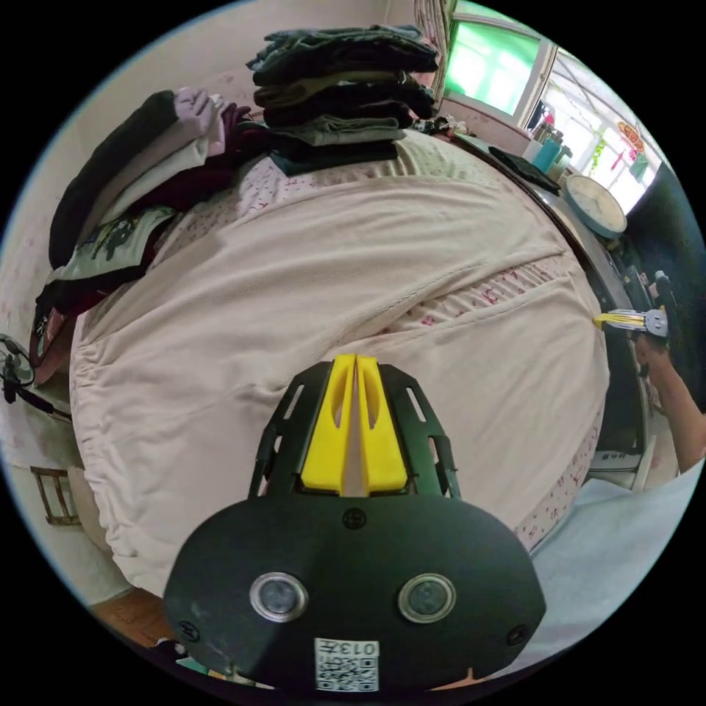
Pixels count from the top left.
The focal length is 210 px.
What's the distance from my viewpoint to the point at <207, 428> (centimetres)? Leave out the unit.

14.6

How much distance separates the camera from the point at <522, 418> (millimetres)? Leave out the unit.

157

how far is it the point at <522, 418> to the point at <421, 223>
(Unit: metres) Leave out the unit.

0.250

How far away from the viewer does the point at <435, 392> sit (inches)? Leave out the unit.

6.3

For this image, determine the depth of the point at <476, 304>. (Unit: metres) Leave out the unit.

0.192

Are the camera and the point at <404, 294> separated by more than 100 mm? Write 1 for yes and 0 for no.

1

